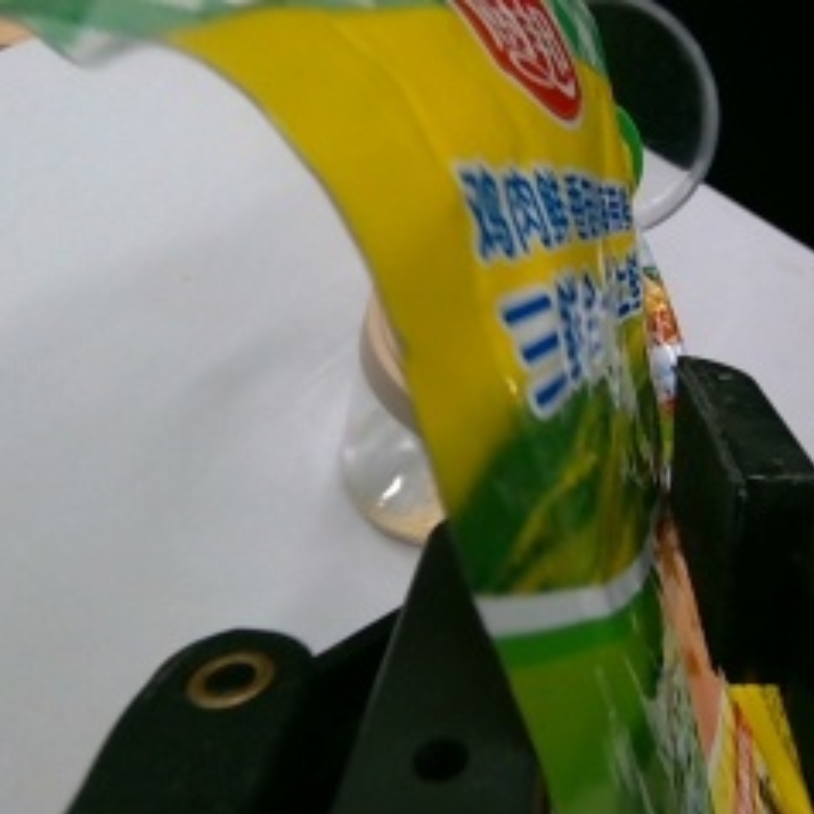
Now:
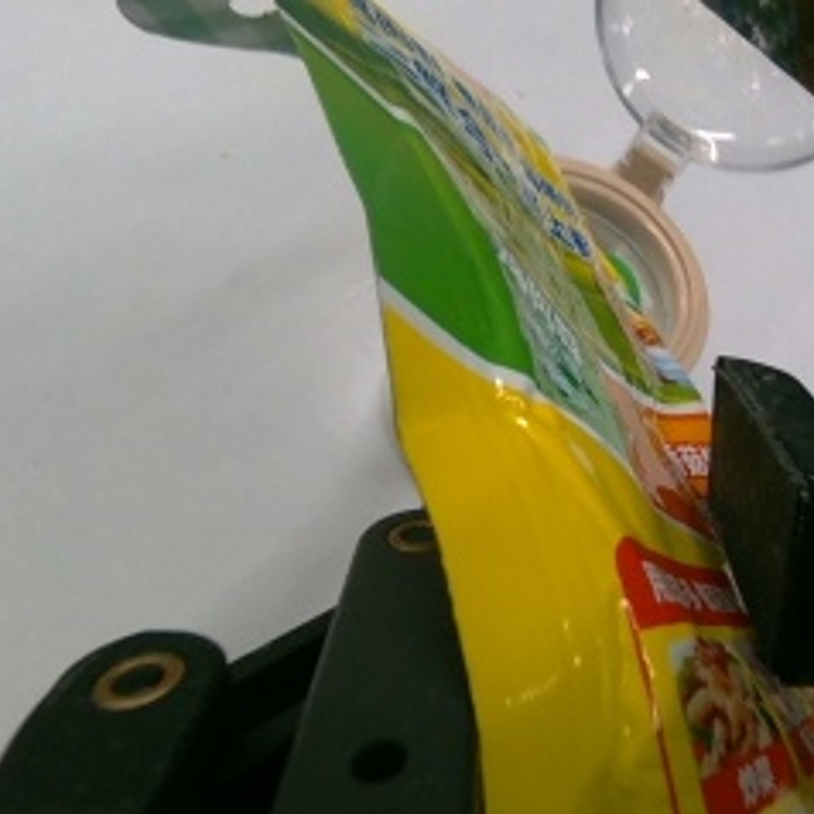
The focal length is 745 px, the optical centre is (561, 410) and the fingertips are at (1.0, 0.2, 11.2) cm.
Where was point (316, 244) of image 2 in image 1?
[271, 343]
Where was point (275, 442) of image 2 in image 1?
[249, 512]
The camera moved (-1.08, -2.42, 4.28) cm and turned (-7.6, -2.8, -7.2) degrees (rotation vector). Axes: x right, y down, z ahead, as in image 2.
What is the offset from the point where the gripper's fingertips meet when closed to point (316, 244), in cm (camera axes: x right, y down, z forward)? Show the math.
In image 1: (271, 343)
Lens distortion: small
Without the rotation = (271, 343) rotated by (7.6, 2.8, 7.2) degrees = (323, 210)
Shift in y = 210 − 244 = -34 px
Pixels from centre = 210 − 410 = -200 px
Depth = (focal length × move down − pixels from centre × move ahead) ÷ shift = (745 × (-2.42) − (-200) × 4.28) ÷ (-34) = (-1802.9 − (-856)) ÷ (-34) = -946.9 ÷ (-34) = 27.8 cm
Right of the camera = (x − centre x) × depth ÷ focal length = (316 − 561) × 27.8 ÷ 745 = -9.1 cm
Down from the camera = (y − centre y) × depth ÷ focal length = (244 − 410) × 27.8 ÷ 745 = -6.2 cm
Offset = (right, down, depth) − fingertips = (-9.1, -6.2, 27.8) − (1.0, 0.2, 11.2) = (-10.1, -6.4, 16.6) cm
Between the fingers? no
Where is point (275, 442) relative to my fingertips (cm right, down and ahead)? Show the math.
In image 1: (249, 512)
Lens distortion: small
Without the rotation = (249, 512) rotated by (7.6, 2.8, 7.2) degrees = (289, 375)
Shift in y = 375 − 442 = -67 px
Pixels from centre = 375 − 410 = -35 px
Depth = (focal length × move down − pixels from centre × move ahead) ÷ shift = (745 × (-2.42) − (-35) × 4.28) ÷ (-67) = (-1802.9 − (-149.8)) ÷ (-67) = -1653.1 ÷ (-67) = 24.7 cm
Right of the camera = (x − centre x) × depth ÷ focal length = (275 − 561) × 24.7 ÷ 745 = -9.5 cm
Down from the camera = (y − centre y) × depth ÷ focal length = (442 − 410) × 24.7 ÷ 745 = 1.1 cm
Offset = (right, down, depth) − fingertips = (-9.5, 1.1, 24.7) − (1.0, 0.2, 11.2) = (-10.5, 0.9, 13.5) cm
Between the fingers? no
